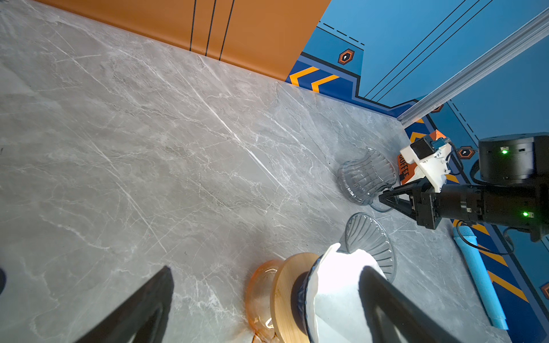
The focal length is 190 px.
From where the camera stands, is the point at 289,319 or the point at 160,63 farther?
the point at 160,63

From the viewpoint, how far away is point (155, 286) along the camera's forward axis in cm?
7.9

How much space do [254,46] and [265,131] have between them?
0.728 ft

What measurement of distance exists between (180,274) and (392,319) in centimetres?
26.6

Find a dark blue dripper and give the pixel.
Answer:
(299, 293)

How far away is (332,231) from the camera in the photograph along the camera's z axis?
1.329ft

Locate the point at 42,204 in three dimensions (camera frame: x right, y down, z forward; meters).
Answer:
(-0.275, 0.043, 0.234)

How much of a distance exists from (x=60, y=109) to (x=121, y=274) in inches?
9.67

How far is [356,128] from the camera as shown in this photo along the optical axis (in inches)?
24.68

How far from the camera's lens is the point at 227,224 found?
0.318 metres

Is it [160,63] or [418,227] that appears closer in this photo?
[160,63]

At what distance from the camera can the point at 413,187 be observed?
36.5 cm

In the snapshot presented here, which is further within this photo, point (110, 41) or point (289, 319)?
point (110, 41)

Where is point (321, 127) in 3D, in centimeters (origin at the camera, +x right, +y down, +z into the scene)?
(15.3, -10.5, 54.6)

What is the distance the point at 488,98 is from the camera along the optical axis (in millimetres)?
628

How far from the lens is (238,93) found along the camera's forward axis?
462 mm

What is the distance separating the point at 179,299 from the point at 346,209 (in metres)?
0.364

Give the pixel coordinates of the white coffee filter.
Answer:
(335,285)

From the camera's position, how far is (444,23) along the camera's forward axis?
51.7 centimetres
